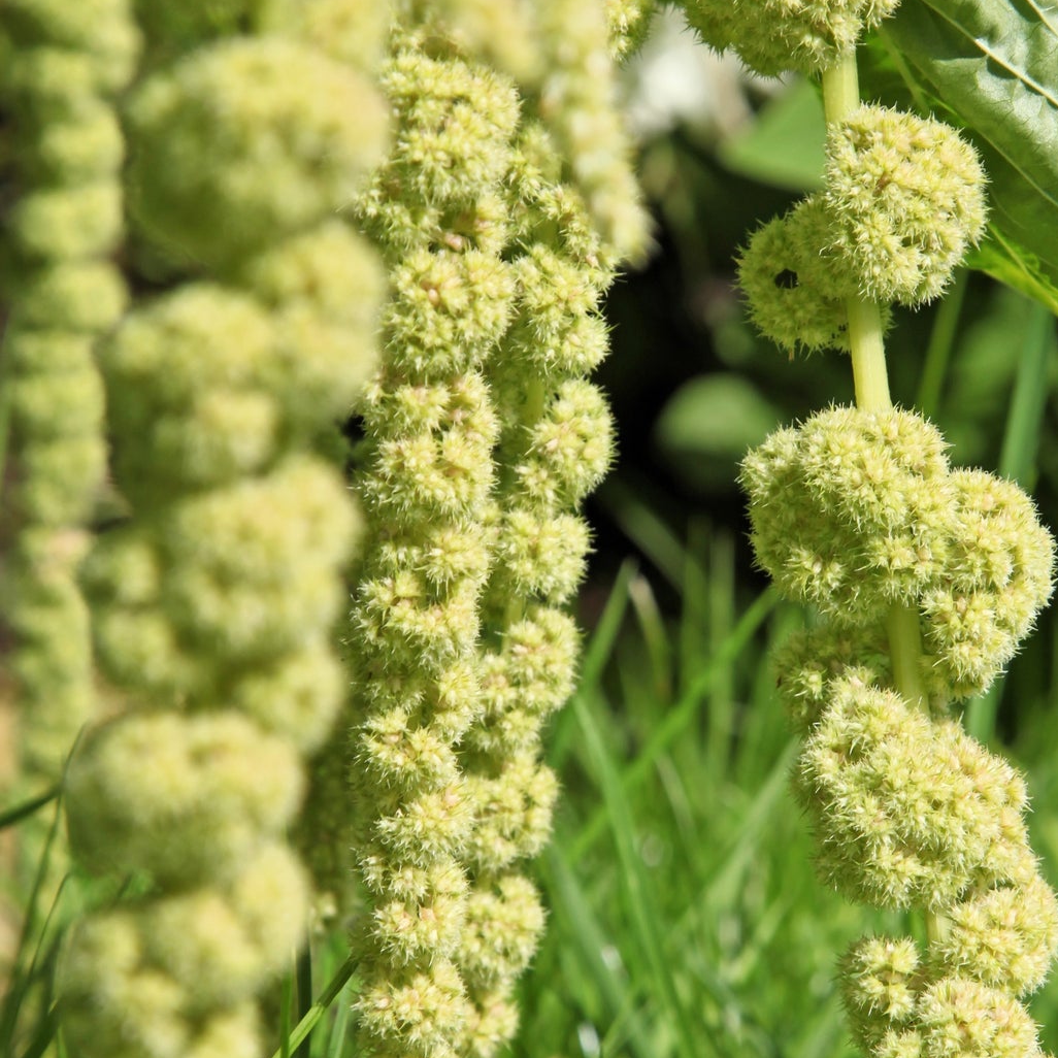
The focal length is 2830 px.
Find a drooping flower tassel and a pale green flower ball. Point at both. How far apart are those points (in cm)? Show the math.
Drooping flower tassel: at (474, 587), depth ≈ 36.1 cm
Pale green flower ball: at (249, 146), depth ≈ 27.4 cm
Gap in the image plane ≈ 4.0 cm
Depth gap = 36.1 - 27.4 = 8.7 cm
Distance = √(gap in the image plane² + depth gap²) = √(4.0² + 8.7²) = 9.6 cm
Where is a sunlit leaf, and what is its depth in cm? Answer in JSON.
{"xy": [1011, 93], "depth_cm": 36.3}
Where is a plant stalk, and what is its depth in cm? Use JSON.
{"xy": [877, 394], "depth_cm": 35.4}
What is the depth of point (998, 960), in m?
0.351
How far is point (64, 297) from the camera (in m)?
0.505
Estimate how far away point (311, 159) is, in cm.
27.8
